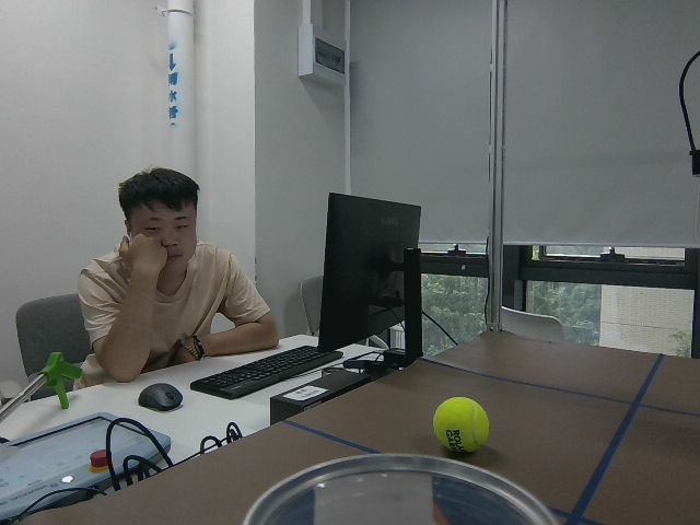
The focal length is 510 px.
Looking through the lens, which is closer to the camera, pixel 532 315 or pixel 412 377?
pixel 412 377

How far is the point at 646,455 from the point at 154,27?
2.80m

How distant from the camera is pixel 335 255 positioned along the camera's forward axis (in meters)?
0.99

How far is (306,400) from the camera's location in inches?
36.44

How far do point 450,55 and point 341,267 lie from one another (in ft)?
6.48

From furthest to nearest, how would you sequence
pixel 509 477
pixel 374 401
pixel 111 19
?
pixel 111 19 > pixel 374 401 > pixel 509 477

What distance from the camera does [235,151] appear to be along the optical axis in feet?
7.94

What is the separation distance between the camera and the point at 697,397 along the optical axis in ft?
2.79

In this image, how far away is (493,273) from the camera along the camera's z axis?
1361 mm

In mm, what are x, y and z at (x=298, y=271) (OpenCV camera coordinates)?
(-268, 37, 2613)

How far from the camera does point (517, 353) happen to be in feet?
3.68

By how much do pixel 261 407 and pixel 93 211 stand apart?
1.76 metres

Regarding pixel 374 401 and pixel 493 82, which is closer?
pixel 374 401

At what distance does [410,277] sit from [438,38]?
74.85 inches

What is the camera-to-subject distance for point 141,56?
8.371 ft

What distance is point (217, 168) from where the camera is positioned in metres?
2.49

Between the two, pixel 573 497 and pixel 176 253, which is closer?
pixel 573 497

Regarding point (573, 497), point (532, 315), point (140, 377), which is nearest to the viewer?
point (573, 497)

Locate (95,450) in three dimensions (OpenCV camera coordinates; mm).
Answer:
(-402, 293, 800)

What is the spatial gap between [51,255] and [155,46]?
46.53 inches

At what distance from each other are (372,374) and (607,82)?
5.886 ft

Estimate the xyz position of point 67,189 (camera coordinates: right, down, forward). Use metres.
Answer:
(-1.286, -0.341, 2.305)

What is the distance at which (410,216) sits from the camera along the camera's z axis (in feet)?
4.42
